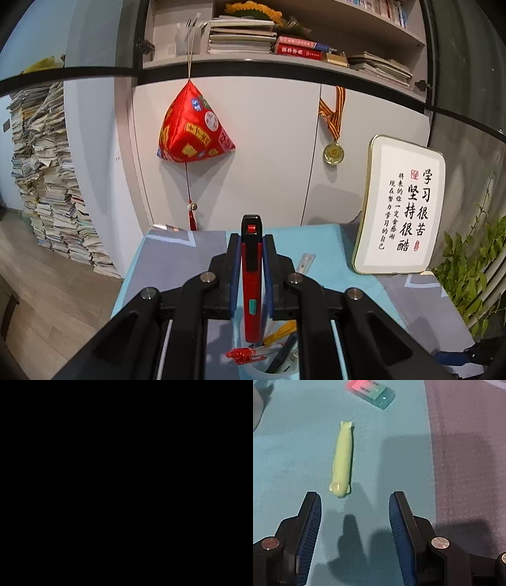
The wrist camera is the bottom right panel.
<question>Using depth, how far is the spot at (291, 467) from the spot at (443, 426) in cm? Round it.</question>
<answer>About 14 centimeters.</answer>
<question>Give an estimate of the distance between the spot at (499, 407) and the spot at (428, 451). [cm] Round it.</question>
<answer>About 9 centimeters.</answer>
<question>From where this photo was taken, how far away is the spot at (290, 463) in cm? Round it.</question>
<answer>About 21 centimeters.</answer>
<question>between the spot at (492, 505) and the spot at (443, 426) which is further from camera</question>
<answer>The spot at (443, 426).</answer>
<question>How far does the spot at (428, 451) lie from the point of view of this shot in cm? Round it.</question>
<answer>About 19 centimeters.</answer>
